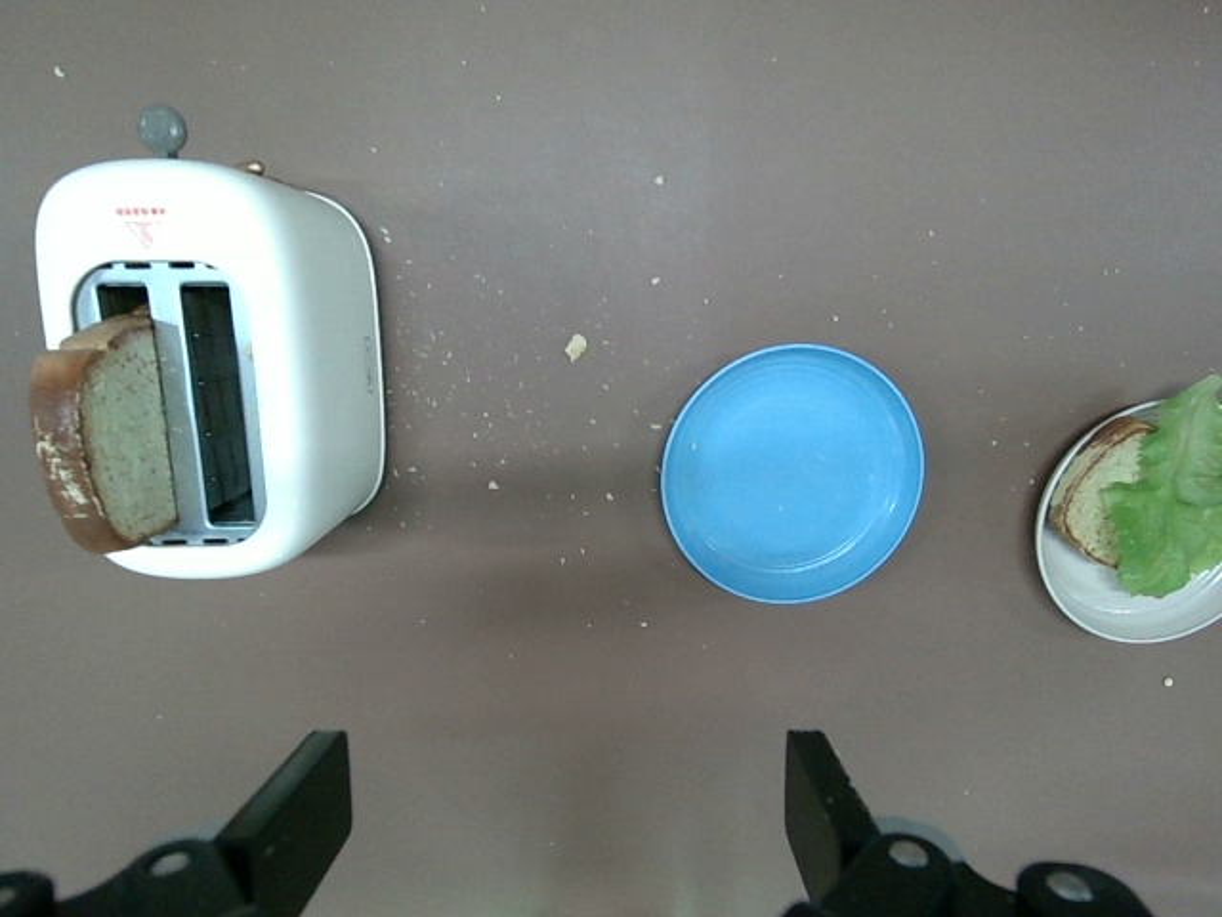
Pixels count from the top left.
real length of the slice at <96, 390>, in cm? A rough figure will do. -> 10 centimeters
